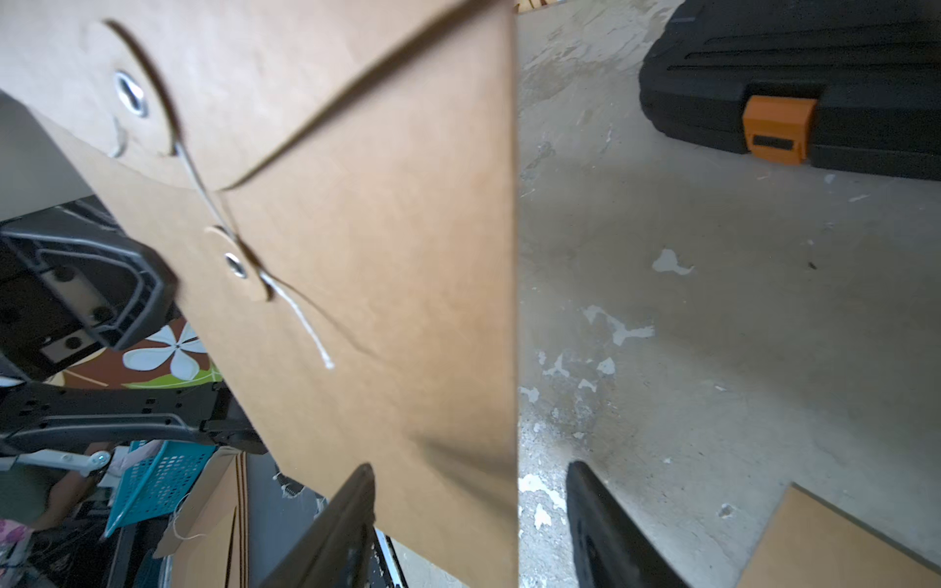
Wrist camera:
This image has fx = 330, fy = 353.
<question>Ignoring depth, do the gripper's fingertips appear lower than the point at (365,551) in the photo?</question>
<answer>No.</answer>
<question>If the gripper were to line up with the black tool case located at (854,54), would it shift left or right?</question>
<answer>Right.</answer>
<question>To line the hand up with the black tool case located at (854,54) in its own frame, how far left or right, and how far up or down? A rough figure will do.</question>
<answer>Right: 0.23 m, up: 0.12 m.</answer>
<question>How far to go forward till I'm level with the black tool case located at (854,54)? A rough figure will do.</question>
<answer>0.18 m.</answer>
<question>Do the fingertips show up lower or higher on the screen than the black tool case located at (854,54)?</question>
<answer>Lower.</answer>
